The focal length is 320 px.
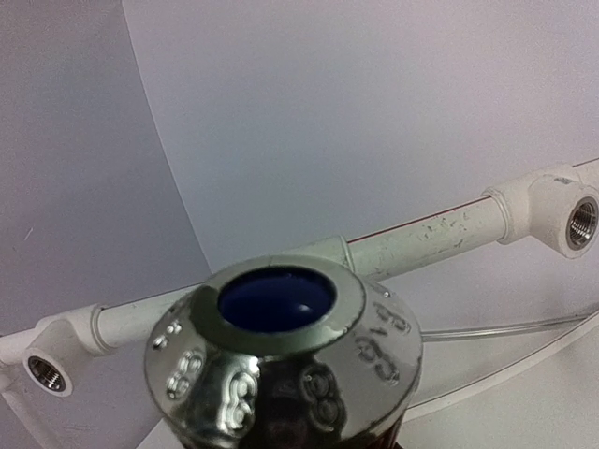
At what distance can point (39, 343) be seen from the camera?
0.131 meters

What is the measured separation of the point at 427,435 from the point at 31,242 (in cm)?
70.5

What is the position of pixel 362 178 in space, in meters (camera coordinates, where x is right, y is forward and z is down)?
(0.125, 0.563, -0.084)

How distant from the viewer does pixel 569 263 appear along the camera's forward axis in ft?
1.492

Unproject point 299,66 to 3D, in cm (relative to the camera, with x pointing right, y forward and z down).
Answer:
(1.1, 52.6, -28.1)

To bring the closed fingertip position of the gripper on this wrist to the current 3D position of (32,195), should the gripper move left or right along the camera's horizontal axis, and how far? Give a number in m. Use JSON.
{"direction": "left", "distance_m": 0.449}

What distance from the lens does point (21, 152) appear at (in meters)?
0.408

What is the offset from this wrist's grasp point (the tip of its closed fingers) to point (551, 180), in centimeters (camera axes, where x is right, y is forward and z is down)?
(13.2, 3.5, -7.5)

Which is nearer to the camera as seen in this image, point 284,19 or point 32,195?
point 32,195

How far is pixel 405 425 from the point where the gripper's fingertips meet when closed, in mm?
457

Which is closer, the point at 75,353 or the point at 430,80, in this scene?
the point at 75,353

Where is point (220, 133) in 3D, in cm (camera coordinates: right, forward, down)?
(-15.1, 64.4, -19.2)

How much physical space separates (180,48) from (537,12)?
0.686 metres

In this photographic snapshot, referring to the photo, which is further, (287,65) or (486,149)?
(287,65)

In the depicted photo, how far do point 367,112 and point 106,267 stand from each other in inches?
22.00

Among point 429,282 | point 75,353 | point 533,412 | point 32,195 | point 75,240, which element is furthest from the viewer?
point 429,282

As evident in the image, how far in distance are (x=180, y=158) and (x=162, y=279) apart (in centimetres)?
28.1

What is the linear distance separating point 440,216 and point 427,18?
431 millimetres

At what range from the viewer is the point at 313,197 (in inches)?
24.40

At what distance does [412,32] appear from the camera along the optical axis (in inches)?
16.79

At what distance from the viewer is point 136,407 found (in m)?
0.546

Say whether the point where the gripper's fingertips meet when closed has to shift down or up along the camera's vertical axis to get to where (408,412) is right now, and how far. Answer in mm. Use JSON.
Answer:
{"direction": "down", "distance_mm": 253}

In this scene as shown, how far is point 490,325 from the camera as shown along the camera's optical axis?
570 millimetres

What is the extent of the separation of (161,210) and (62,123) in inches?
11.67

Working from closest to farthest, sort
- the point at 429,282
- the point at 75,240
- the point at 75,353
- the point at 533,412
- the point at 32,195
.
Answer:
the point at 75,353
the point at 533,412
the point at 32,195
the point at 75,240
the point at 429,282

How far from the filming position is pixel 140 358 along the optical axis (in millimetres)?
588

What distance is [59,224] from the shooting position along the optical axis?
47.2 centimetres
